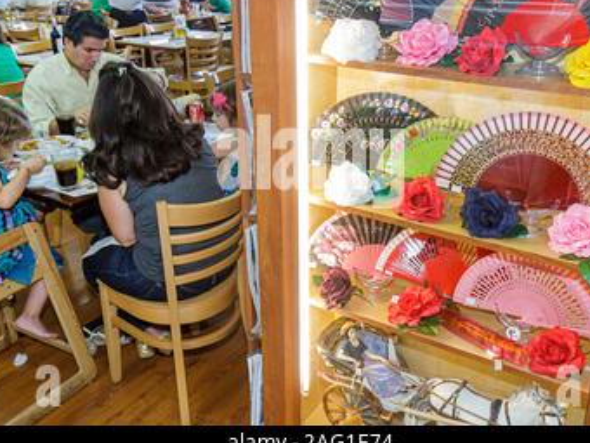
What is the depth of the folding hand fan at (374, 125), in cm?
172.0
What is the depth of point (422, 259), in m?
1.740
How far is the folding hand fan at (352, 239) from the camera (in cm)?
181.2
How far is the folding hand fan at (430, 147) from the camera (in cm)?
167.1
